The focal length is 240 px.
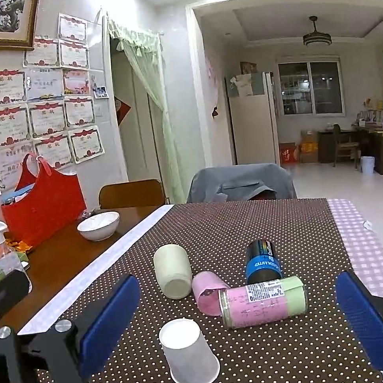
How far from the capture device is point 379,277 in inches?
13.77

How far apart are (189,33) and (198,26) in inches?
7.12

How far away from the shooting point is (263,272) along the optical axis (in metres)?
0.39

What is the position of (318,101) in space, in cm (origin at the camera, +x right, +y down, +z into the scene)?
(254.1, -191.9, 430.8)

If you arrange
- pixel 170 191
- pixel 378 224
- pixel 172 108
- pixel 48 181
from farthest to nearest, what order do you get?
pixel 170 191
pixel 172 108
pixel 378 224
pixel 48 181

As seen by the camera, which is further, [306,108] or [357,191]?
[306,108]

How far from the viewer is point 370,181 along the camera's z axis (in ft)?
9.41

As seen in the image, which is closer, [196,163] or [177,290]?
[177,290]

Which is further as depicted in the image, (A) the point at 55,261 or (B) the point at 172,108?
(B) the point at 172,108

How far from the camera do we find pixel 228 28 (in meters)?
3.27

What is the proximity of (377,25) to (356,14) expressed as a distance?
0.52 meters

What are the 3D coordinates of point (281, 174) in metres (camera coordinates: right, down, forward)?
(0.412, -0.083, 1.074)

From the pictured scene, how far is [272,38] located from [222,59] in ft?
4.41

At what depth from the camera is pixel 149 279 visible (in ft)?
1.78

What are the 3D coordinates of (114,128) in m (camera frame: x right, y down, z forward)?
(-0.598, -0.477, 1.763)

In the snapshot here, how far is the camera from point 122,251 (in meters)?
0.71

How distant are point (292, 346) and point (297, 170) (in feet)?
13.77

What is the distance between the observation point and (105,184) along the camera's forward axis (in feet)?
5.48

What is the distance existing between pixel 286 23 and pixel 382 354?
14.957 feet

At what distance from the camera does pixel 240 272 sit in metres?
0.50

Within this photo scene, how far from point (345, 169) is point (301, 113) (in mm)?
1617

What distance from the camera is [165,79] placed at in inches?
98.33

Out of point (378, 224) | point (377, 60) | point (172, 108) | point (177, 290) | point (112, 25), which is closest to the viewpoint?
point (177, 290)
